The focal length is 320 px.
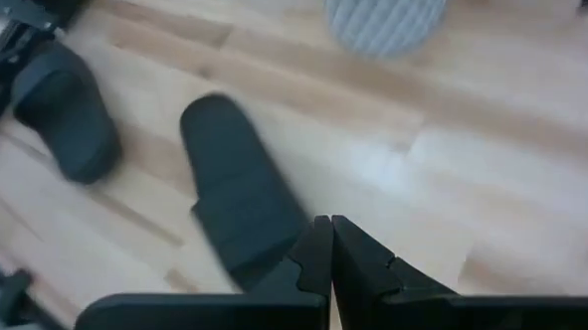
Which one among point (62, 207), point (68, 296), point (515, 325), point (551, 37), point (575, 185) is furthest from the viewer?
point (62, 207)

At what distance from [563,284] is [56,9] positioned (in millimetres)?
705

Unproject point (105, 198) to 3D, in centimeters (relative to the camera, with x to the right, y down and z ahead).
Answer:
(-22.8, 4.1, 39.4)

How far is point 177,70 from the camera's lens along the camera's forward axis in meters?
0.43

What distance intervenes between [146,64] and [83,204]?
0.20 m

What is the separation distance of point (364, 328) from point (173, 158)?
1.168 ft

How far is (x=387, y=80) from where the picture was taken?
0.34 meters

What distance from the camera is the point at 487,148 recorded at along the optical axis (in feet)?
0.97

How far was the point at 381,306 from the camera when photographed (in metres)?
0.06

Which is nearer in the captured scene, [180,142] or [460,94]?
[460,94]

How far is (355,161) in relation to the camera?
32.5 centimetres

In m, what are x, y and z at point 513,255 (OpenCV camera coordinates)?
(0.184, 0.076, 0.263)

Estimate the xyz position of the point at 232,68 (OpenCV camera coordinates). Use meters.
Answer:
(-0.076, -0.119, 0.402)

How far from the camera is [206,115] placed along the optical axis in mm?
350

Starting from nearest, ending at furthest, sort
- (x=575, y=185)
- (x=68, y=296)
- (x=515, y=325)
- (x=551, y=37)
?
(x=515, y=325) → (x=575, y=185) → (x=551, y=37) → (x=68, y=296)

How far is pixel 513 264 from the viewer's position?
10.27 inches

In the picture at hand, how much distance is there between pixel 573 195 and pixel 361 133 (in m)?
0.19

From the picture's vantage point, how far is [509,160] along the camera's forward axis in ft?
0.94

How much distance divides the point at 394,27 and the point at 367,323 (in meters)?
0.30

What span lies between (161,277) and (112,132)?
0.19 m

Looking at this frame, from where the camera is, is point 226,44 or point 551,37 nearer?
point 551,37

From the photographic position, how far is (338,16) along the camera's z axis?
32.2cm

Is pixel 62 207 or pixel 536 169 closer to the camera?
pixel 536 169
